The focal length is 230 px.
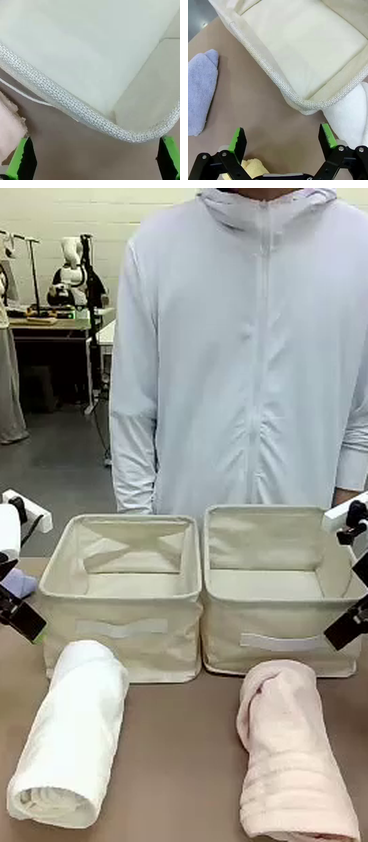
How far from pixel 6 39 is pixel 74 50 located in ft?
0.271

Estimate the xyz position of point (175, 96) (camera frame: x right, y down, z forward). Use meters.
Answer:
(0.053, 0.005, 0.136)

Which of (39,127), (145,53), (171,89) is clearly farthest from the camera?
(145,53)

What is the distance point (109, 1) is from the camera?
0.271m

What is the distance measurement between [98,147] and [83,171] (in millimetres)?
33

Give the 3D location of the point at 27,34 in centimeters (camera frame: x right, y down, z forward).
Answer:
(-7.3, -6.4, 25.4)

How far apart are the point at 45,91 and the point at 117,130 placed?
0.044 meters

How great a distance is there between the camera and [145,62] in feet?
0.880

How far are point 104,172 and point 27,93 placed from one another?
0.125 m

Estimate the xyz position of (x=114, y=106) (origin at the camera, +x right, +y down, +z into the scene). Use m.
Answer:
(0.028, 0.019, 0.257)

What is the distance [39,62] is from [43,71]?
0.040 feet

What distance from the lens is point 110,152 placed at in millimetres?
252

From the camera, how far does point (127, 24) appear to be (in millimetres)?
270

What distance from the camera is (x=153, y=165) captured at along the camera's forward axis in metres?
0.257

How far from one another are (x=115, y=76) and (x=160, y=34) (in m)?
0.083

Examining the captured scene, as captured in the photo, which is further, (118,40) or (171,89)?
(118,40)

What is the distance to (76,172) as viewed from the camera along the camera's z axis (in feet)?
0.805

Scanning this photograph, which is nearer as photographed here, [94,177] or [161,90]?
[161,90]

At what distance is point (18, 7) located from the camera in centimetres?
25.3

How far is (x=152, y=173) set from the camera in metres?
0.255

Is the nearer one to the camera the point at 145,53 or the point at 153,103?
the point at 153,103

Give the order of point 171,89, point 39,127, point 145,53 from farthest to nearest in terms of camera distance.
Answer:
1. point 145,53
2. point 39,127
3. point 171,89

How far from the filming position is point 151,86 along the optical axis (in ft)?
0.637
